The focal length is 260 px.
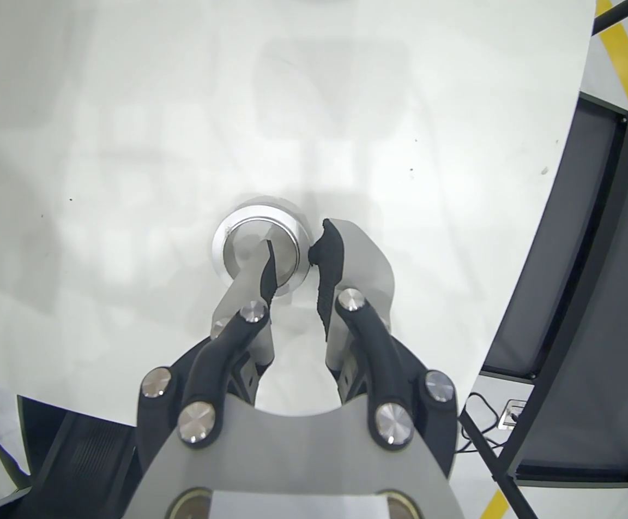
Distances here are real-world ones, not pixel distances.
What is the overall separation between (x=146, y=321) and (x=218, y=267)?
0.06 meters

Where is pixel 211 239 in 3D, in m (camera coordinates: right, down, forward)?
(-0.055, -0.010, 0.135)

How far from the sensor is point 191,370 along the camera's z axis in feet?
0.24

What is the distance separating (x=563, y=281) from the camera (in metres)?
0.68

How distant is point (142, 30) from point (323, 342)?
0.600ft

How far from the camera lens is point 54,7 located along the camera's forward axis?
0.333ft

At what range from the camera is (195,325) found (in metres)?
0.15

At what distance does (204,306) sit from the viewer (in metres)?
0.15

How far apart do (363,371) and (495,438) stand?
1.23 meters

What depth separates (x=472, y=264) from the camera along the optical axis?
0.455 feet

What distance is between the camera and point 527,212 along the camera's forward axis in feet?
0.43

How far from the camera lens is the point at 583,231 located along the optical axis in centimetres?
65.1

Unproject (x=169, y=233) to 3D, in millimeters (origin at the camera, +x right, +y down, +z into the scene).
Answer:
(-77, -13, 134)

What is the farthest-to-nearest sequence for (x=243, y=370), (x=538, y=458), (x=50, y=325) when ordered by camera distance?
1. (x=538, y=458)
2. (x=50, y=325)
3. (x=243, y=370)

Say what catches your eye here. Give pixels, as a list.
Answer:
- short metal ring [250,238]

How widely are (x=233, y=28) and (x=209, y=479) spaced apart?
160 millimetres

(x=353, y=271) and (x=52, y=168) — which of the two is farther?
(x=52, y=168)
